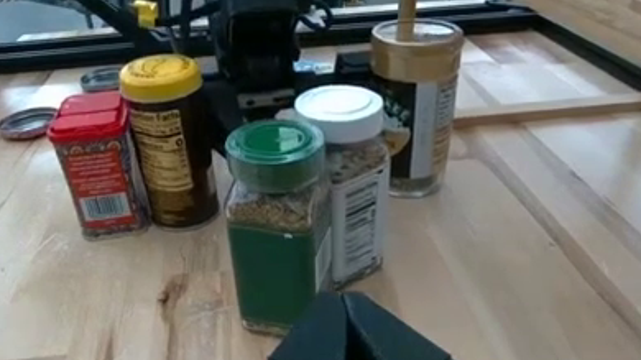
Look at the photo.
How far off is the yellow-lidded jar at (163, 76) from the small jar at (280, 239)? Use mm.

133mm.

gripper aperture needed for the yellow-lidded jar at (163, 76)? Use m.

0.044m.

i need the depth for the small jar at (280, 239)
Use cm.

24.3cm.

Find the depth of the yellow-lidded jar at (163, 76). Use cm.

30.9cm.

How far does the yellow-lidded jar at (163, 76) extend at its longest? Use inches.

4.4in.

